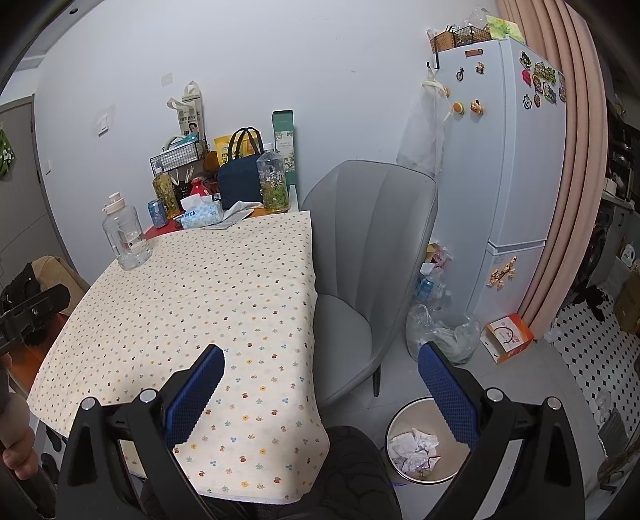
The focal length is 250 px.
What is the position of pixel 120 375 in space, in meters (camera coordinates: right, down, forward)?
(-0.343, 0.173, 0.289)

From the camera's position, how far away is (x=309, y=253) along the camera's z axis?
588 mm

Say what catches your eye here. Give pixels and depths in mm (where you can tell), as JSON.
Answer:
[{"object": "waste bin", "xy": [404, 416], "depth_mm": 558}, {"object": "grey chair", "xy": [372, 240], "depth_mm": 687}, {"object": "clear plastic bag", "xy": [440, 332]}]

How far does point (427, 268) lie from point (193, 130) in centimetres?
128.1

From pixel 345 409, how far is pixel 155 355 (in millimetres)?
841

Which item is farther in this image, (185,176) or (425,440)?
(185,176)

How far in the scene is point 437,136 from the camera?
0.964 metres

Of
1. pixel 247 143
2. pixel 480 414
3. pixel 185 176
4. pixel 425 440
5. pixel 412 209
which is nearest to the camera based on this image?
pixel 480 414

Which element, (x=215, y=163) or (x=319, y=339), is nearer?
(x=319, y=339)

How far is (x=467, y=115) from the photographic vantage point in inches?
28.56

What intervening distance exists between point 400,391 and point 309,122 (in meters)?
1.290

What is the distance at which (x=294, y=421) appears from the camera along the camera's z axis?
253mm

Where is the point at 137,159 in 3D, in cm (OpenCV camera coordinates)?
(-97.6, -61.1, 93.1)

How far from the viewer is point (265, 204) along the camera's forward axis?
2.557 feet

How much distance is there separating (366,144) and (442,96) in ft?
1.518

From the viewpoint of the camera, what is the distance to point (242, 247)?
23.75 inches

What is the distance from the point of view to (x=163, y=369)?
0.308 meters

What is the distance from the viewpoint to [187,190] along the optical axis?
935 mm
